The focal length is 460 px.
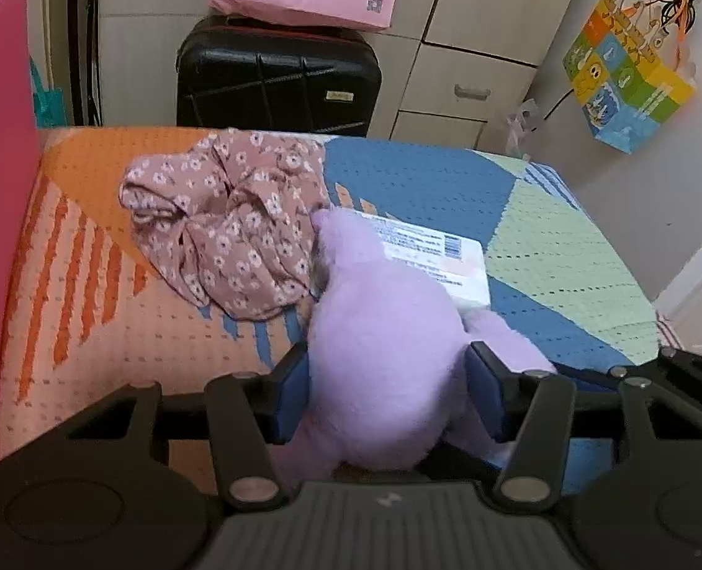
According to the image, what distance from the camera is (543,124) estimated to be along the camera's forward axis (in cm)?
103.4

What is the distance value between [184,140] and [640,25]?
79.4 centimetres

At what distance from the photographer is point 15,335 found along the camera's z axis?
15.2cm

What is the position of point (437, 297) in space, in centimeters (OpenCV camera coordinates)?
(2.9, 0.4, 15.4)

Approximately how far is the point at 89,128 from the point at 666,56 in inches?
33.35

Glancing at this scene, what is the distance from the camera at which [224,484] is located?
0.211 ft

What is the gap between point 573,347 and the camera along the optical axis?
0.218 meters

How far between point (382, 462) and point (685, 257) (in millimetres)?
766

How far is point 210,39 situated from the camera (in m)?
0.658

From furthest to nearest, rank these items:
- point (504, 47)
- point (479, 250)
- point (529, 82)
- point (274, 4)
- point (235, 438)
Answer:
point (529, 82) > point (504, 47) > point (274, 4) > point (479, 250) > point (235, 438)

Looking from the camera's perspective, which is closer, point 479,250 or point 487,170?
point 479,250

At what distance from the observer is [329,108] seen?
74.2 cm

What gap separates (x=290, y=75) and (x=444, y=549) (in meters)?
0.744

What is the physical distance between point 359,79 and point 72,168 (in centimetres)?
60.1

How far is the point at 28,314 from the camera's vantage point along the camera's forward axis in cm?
15.9

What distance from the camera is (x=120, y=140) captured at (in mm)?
243

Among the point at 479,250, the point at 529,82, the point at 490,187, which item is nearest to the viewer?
the point at 479,250

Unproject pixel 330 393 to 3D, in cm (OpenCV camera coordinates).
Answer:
(-0.7, 3.3, 14.0)

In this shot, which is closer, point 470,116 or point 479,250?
point 479,250

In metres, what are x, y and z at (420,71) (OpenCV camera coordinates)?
(0.154, -0.488, 0.971)

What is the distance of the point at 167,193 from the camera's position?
167 mm

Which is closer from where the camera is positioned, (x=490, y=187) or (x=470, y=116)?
(x=490, y=187)

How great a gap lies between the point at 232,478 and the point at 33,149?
22.2cm
